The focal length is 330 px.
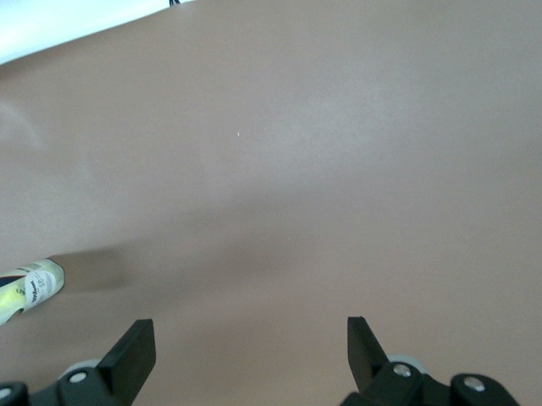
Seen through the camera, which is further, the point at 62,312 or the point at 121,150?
the point at 62,312

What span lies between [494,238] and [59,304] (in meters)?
0.827

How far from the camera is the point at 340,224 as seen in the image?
59.7 cm

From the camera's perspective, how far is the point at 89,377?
0.103 metres

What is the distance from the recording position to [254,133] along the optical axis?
58.0 centimetres

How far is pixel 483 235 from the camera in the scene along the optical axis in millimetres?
595

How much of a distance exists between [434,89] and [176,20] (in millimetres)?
461

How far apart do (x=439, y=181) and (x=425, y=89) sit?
164 millimetres

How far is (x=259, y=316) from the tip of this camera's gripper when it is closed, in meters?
0.482

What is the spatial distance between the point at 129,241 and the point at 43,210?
0.554ft

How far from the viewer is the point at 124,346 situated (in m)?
0.124

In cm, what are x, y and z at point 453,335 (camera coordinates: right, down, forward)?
(34.4, 25.0, 61.9)

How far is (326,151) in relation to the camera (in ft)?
1.909

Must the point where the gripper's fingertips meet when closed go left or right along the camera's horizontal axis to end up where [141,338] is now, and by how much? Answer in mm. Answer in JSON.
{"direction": "left", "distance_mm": 44}

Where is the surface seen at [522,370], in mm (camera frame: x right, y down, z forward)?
(480, 319, 624)

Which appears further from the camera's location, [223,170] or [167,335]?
[167,335]

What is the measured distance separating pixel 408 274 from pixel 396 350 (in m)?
0.153

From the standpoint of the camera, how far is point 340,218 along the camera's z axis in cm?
59.6

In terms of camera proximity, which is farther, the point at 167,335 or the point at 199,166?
the point at 167,335

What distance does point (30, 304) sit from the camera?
1.737 ft

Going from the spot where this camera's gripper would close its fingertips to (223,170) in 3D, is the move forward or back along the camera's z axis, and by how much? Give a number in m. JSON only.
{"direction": "forward", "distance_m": 0.425}

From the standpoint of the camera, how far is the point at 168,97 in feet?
1.885

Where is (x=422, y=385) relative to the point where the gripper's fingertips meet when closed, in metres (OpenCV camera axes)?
(0.056, -0.005, -0.065)

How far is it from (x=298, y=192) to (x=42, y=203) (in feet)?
1.552

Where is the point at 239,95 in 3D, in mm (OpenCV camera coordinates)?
(-59, -191, 572)
